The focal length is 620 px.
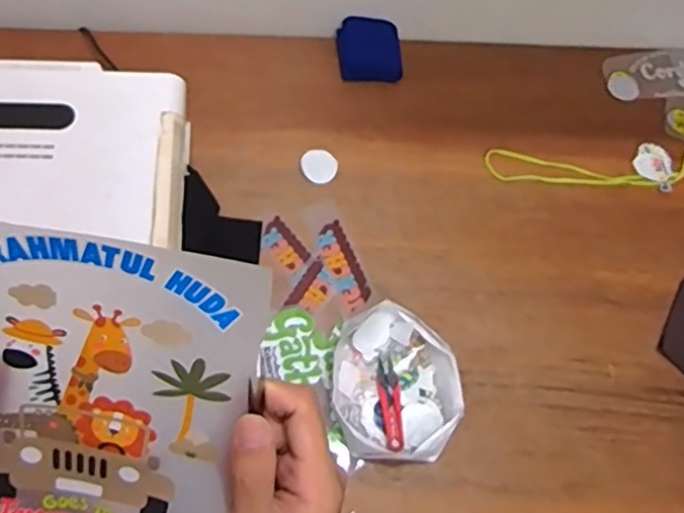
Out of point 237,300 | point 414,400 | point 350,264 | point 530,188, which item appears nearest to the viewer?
point 237,300

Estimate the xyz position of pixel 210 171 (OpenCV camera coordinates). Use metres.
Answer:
(-0.214, -0.138, 0.982)

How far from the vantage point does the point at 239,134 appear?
1027 millimetres

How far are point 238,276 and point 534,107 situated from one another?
3.309ft

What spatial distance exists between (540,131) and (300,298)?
0.532 m

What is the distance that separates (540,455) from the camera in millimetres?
908

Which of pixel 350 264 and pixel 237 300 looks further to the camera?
pixel 350 264

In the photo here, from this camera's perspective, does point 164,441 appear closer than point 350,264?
Yes

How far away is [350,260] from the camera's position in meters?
0.966

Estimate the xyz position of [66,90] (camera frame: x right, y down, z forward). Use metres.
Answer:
(-0.375, -0.226, 0.785)

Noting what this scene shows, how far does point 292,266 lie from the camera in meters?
0.946

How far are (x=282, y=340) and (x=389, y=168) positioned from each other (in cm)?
34.7

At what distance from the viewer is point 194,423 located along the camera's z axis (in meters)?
0.303

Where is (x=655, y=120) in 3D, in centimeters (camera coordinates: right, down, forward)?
(54.3, -24.6, 119.8)

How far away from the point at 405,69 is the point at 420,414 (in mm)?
614

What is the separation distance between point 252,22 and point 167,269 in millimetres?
973

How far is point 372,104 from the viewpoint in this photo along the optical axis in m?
1.103

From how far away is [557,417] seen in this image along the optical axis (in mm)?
936

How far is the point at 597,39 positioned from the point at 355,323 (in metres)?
0.752

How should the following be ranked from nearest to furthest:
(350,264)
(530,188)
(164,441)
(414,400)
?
(164,441) → (414,400) → (350,264) → (530,188)

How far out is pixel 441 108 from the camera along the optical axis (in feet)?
3.700

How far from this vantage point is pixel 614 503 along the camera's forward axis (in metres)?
0.898

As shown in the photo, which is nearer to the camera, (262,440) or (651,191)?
(262,440)
